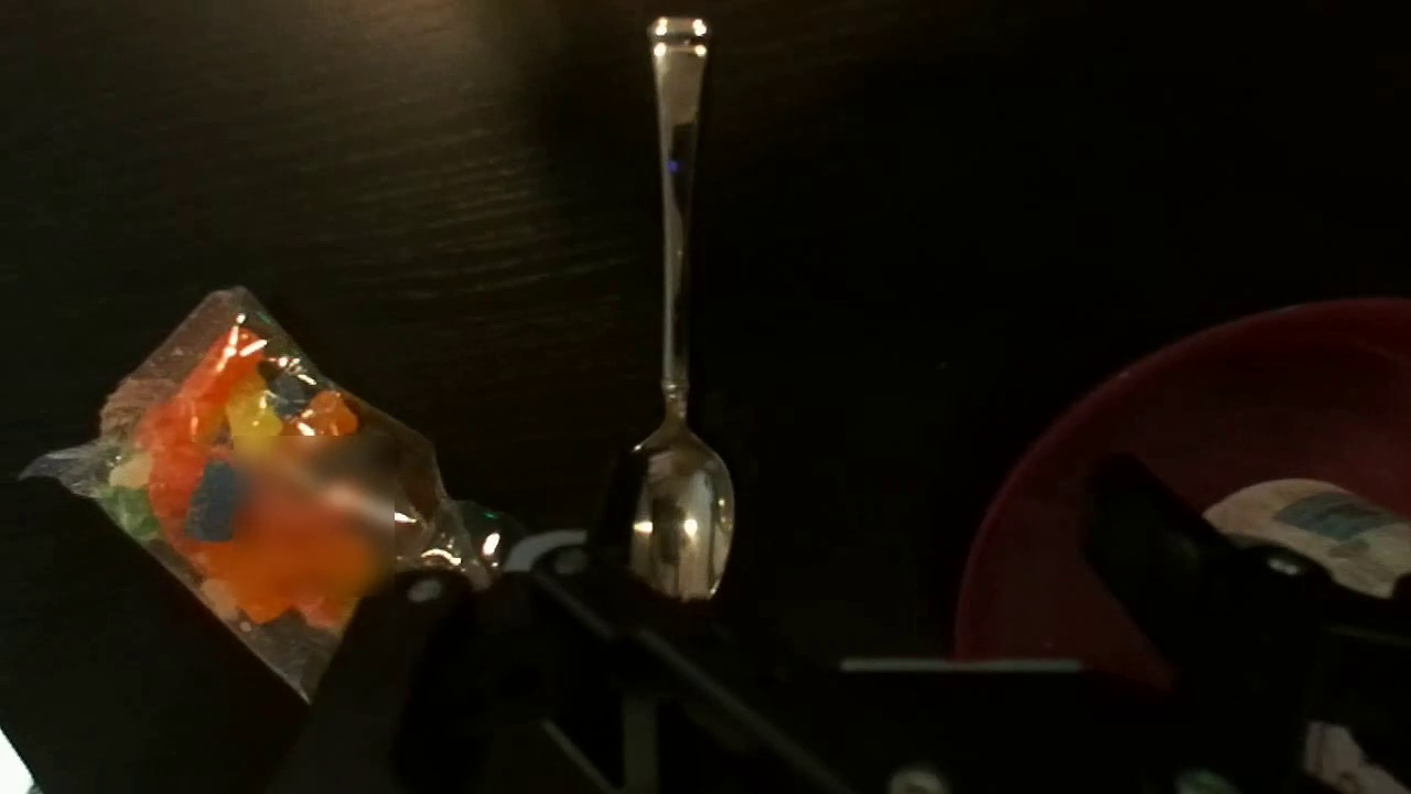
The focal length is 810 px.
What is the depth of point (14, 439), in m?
0.24
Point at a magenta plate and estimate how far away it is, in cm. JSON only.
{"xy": [1025, 529], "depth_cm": 23.0}
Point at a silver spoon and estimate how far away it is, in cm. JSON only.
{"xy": [676, 255], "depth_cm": 21.5}
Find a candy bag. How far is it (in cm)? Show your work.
Pixel: (255, 497)
Opposite edges: (195, 594), (358, 398)
Size in pixels = √((358 − 195)² + (594 − 398)²) = 255 px
Actual size ≈ 7.6 cm
Depth = focal length × actual size ÷ size in pixels = 810 × 7.6 ÷ 255 = 24.1 cm
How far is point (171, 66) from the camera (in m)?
0.20
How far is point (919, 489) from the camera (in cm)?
23.5
